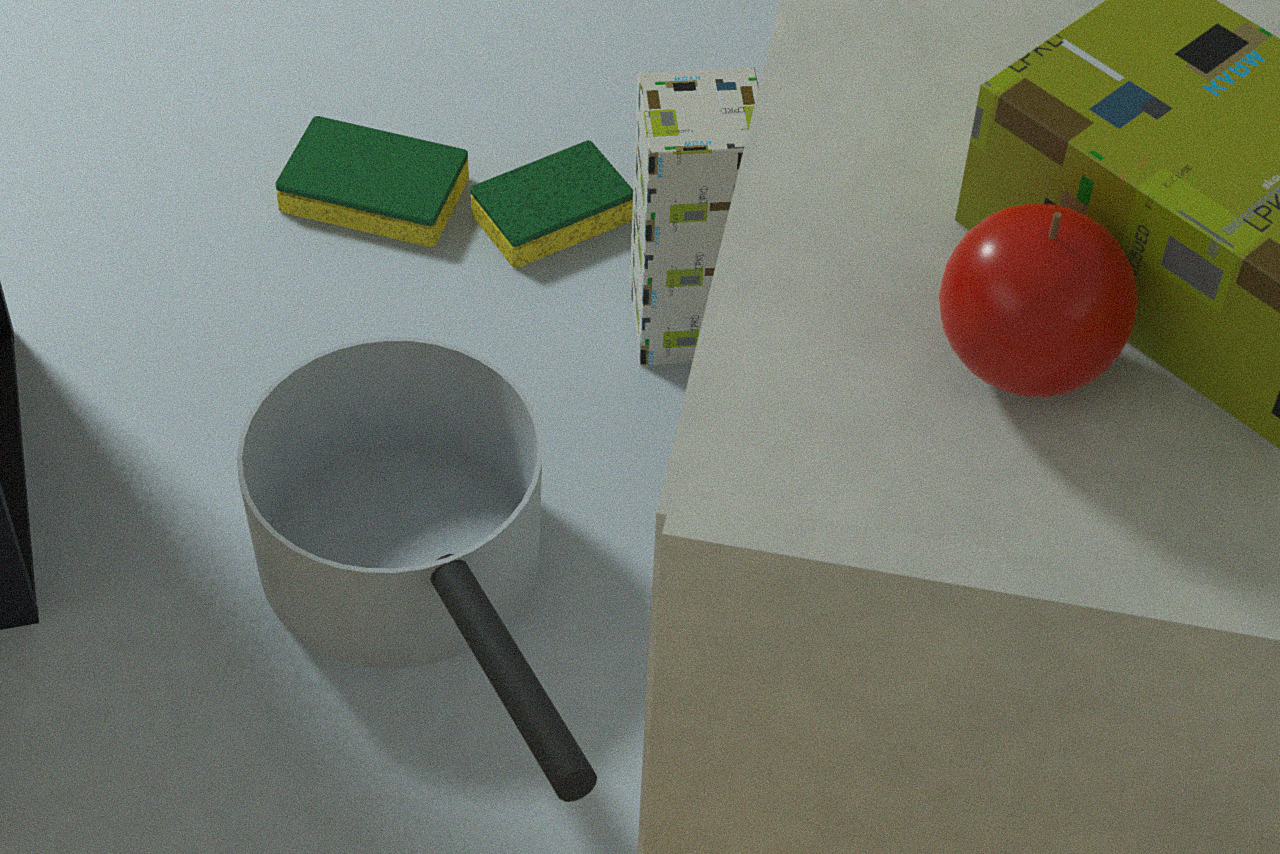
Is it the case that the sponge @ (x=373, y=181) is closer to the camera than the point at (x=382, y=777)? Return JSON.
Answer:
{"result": false}
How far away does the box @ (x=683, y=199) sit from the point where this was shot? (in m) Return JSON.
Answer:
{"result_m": 1.33}
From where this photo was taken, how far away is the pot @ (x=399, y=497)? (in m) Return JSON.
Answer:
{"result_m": 1.37}
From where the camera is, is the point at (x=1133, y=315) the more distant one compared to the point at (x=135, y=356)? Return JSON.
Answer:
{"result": false}
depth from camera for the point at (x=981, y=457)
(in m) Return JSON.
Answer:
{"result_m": 0.76}
